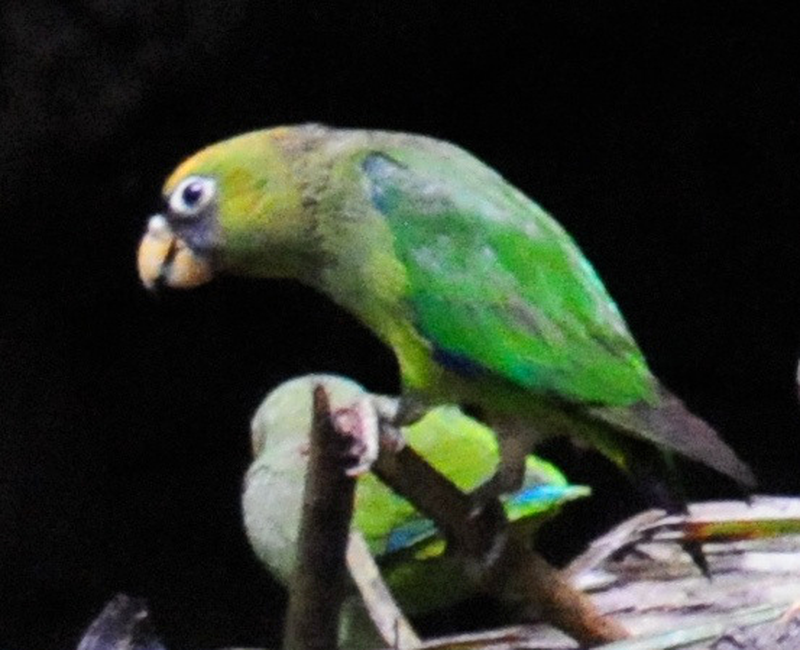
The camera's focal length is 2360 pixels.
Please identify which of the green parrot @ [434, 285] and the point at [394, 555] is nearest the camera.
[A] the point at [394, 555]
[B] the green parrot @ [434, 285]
B
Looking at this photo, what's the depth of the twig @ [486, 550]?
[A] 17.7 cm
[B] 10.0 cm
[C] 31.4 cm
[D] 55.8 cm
D
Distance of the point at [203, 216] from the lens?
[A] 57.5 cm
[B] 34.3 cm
A
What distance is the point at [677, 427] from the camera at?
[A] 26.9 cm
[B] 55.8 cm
B
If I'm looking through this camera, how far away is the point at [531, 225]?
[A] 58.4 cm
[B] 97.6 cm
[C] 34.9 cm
A
